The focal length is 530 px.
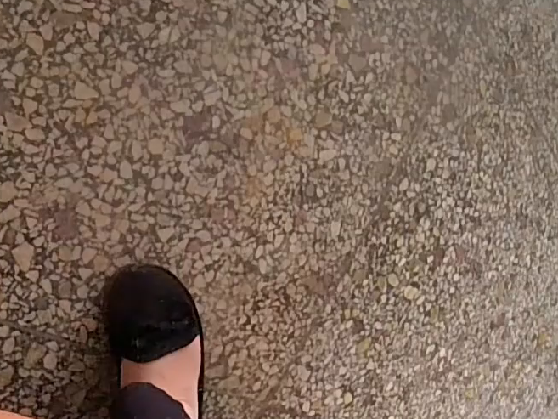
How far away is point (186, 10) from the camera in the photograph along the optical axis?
472 mm

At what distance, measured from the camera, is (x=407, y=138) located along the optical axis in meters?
0.663

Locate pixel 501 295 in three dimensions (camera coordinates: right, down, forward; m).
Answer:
(0.409, 0.127, 0.889)

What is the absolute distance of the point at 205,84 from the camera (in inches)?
19.56

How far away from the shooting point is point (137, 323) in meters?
0.457

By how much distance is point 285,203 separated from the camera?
1.881 feet

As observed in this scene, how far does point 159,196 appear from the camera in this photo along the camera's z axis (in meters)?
0.493

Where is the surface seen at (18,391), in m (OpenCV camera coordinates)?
(-0.254, 0.172, 0.443)

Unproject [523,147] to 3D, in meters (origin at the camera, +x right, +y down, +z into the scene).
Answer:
(0.417, -0.129, 0.825)

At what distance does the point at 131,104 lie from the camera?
0.460 m

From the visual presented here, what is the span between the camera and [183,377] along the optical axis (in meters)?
0.480

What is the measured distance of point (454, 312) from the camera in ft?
2.663

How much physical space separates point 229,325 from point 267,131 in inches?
8.53
